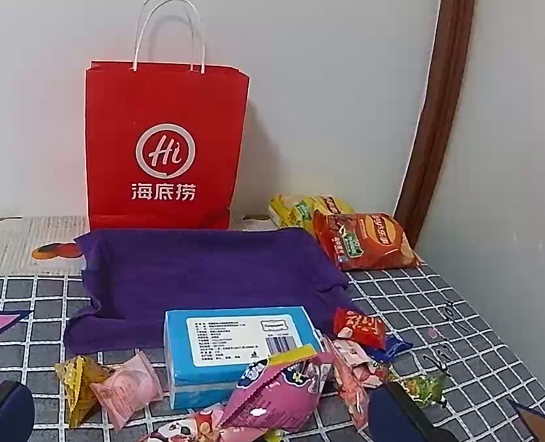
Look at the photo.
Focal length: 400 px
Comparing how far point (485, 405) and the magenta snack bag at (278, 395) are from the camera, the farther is point (485, 405).
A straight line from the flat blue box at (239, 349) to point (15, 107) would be 0.516 m long.
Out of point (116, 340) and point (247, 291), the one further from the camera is point (247, 291).
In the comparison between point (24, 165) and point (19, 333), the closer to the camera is point (19, 333).
